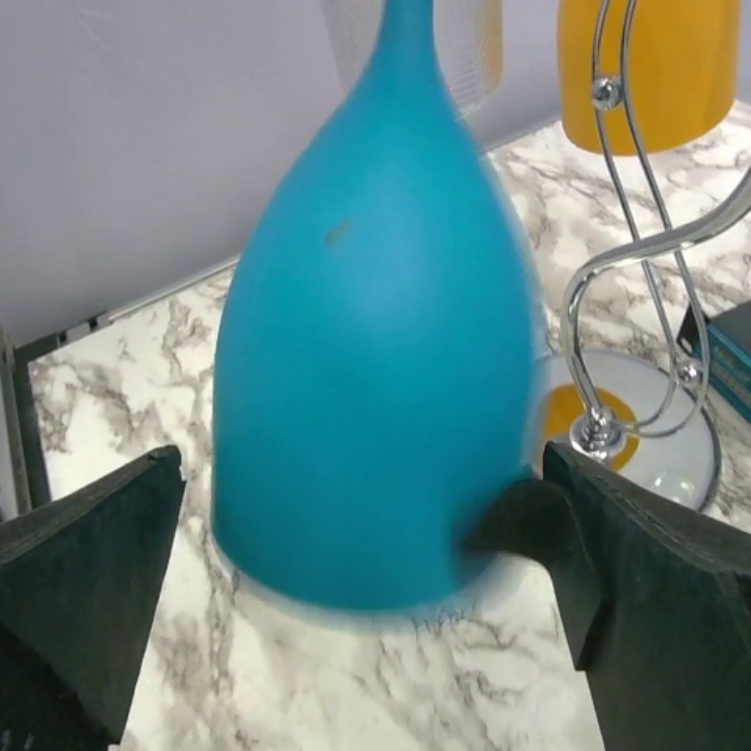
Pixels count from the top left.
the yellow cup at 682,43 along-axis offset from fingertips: 19 cm
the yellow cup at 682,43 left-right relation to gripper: right
